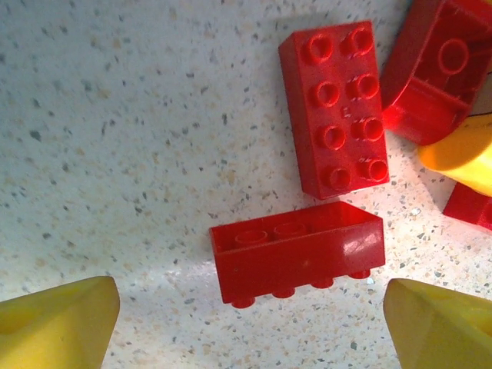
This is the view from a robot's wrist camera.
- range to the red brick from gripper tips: 2.4 centimetres.
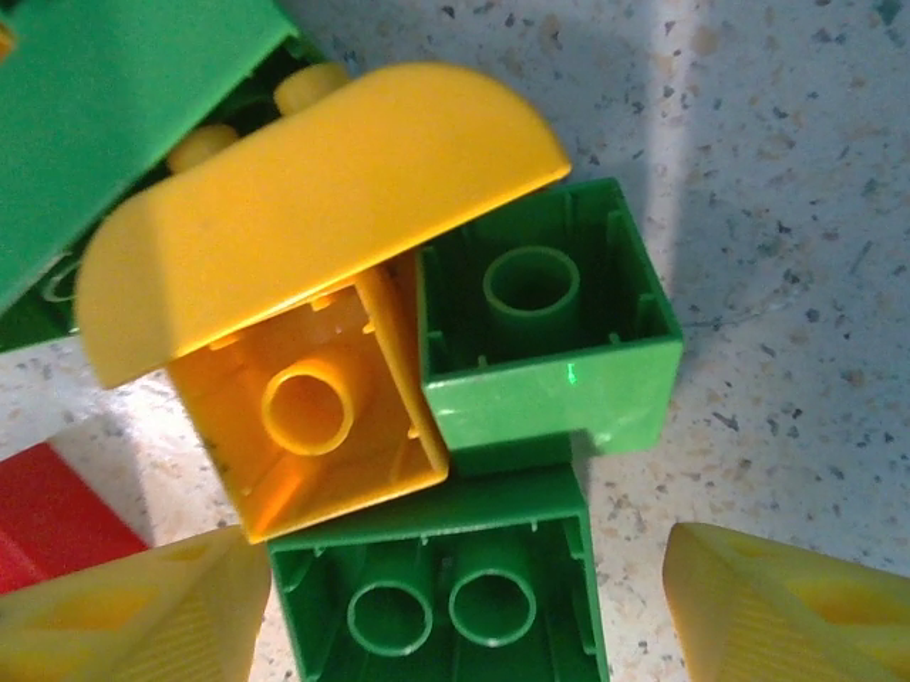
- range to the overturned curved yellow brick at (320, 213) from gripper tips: 6.0 centimetres.
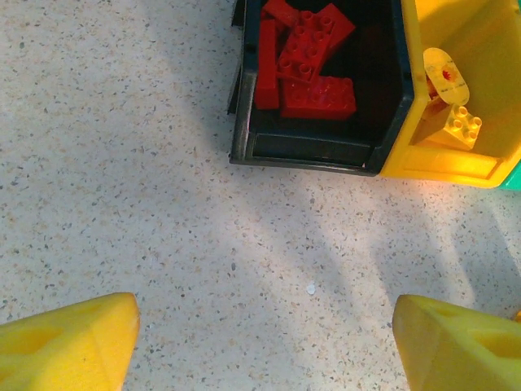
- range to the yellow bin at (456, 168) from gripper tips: 24.3 centimetres.
